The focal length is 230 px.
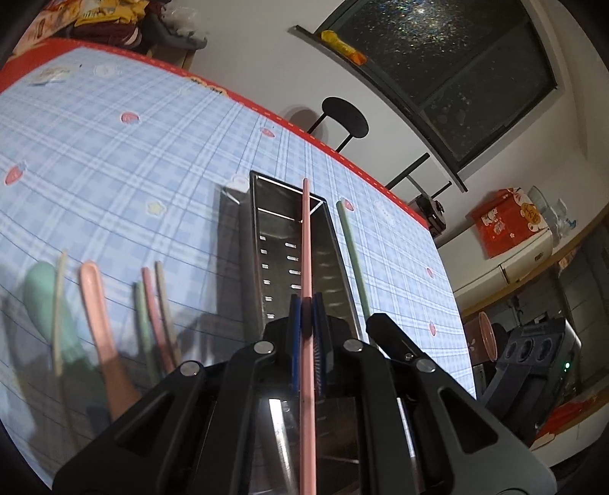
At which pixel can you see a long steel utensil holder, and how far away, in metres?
(289,244), 0.254 metres

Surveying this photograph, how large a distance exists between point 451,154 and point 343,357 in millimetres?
1829

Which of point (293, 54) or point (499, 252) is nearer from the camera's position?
point (293, 54)

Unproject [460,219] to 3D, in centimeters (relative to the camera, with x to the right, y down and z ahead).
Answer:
(137.9, -22.8, 173.5)

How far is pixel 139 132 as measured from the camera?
0.20 m

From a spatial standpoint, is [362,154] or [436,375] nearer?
[436,375]

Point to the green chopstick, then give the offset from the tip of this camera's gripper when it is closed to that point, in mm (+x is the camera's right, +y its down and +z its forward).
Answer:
[352, 251], offset (67, -25, 189)

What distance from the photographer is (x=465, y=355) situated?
16.04 inches

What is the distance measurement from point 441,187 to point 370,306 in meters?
1.57

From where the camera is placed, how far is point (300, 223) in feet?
0.93

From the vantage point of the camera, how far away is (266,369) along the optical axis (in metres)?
0.07

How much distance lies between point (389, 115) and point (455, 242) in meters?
1.21

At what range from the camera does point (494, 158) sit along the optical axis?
48.44 inches

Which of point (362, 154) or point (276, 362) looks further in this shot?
point (362, 154)

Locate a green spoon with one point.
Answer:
(42, 289)

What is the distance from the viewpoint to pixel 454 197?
1.55 metres

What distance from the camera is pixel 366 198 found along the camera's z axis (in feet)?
1.52

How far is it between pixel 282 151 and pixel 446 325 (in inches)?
18.26

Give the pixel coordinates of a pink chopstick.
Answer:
[306, 236]

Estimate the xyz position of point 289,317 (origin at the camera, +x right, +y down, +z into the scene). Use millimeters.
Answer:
(-7, 32, 100)

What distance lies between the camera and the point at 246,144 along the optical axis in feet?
1.00

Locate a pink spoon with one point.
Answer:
[99, 305]
